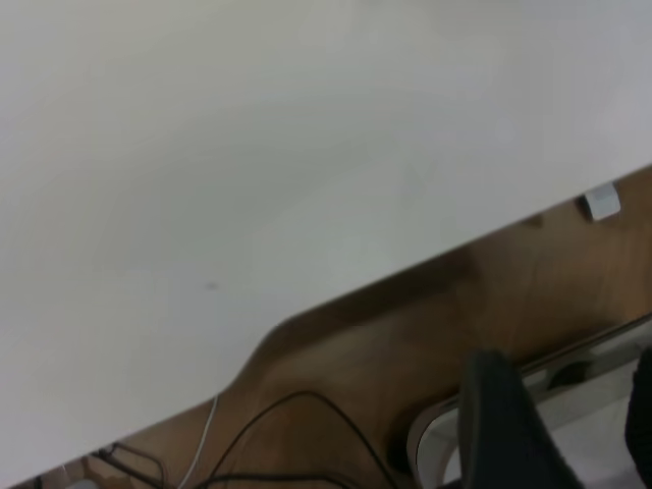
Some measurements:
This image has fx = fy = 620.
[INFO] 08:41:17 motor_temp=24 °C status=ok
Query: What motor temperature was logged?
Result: The logged motor temperature was 24 °C.
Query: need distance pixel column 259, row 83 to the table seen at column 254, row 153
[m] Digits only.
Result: 0.045
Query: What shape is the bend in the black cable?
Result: A curved arch
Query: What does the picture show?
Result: A blurry downward view of a large, empty white surface with a cutout in its edge, above a brown floor with cables, and dark gripper parts at the lower right.
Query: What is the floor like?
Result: Brown and slightly shiny
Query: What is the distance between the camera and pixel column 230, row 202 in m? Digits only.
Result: 0.361
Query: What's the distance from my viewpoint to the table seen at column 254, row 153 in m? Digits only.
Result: 0.369
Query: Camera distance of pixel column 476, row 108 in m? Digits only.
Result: 0.388
